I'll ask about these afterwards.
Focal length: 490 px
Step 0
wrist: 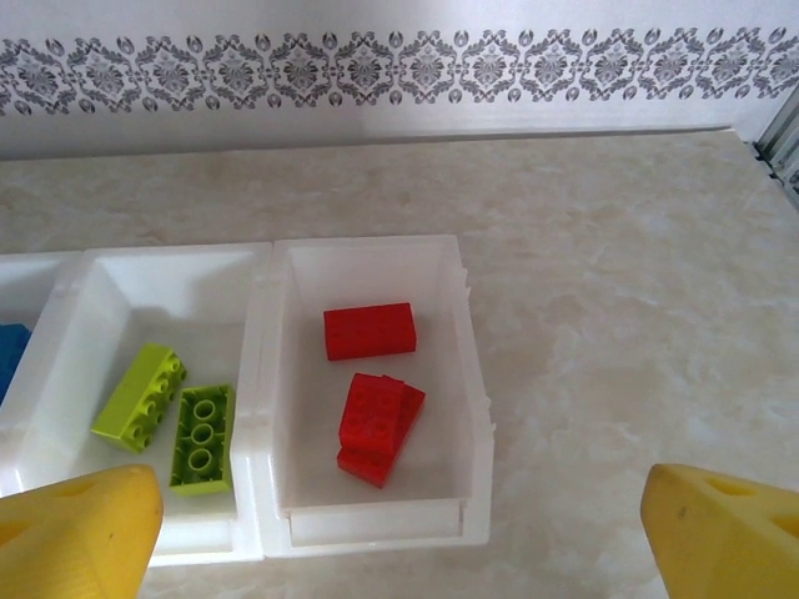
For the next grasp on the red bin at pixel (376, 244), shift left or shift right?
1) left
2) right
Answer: 1
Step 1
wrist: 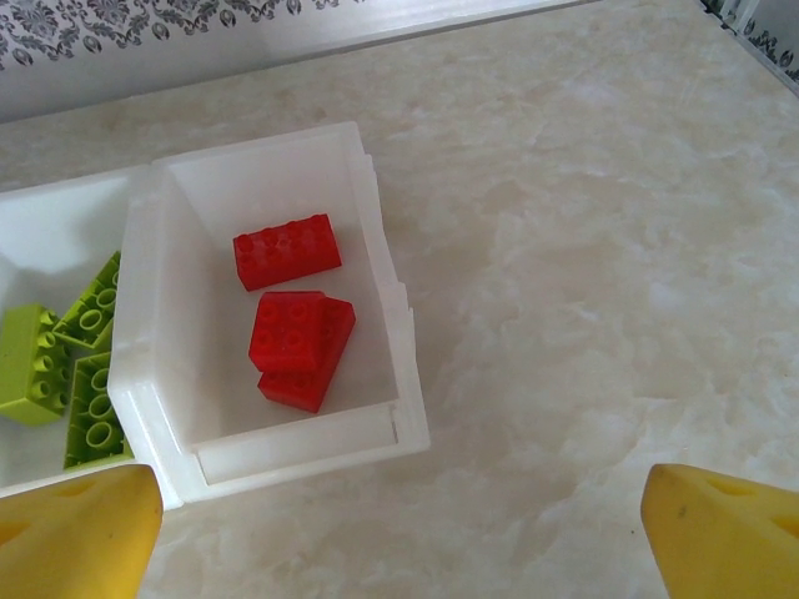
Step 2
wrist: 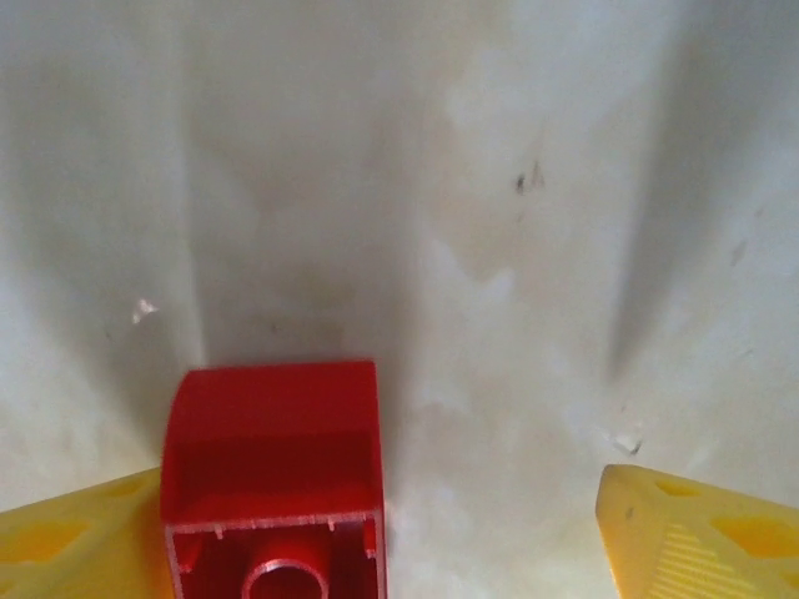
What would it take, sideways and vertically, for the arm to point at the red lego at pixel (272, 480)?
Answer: Left 2 cm and up 2 cm.
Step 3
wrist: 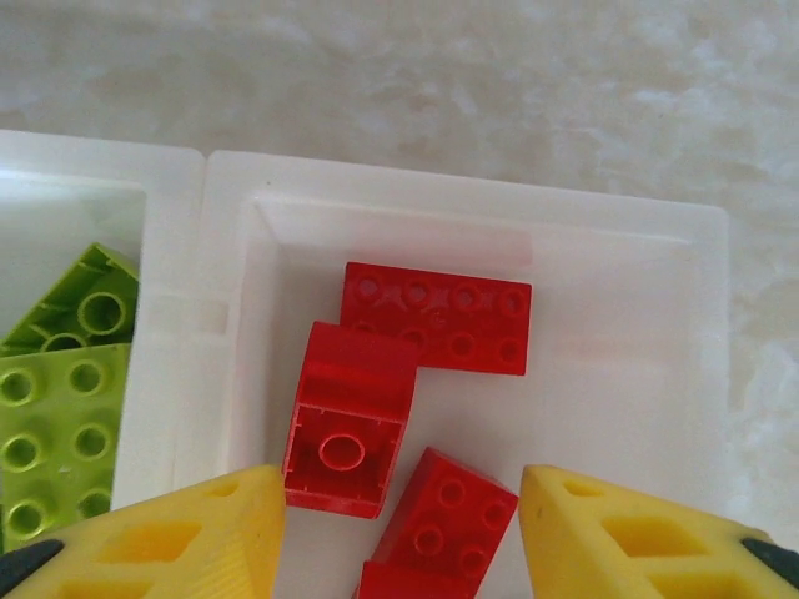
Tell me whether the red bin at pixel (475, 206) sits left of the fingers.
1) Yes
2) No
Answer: 2
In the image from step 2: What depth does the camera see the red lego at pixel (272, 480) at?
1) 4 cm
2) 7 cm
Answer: 2
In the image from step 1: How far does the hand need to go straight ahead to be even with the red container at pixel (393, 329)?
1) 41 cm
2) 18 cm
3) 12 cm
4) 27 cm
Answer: 3
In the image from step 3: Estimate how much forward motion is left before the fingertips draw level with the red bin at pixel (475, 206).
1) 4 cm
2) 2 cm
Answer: 1
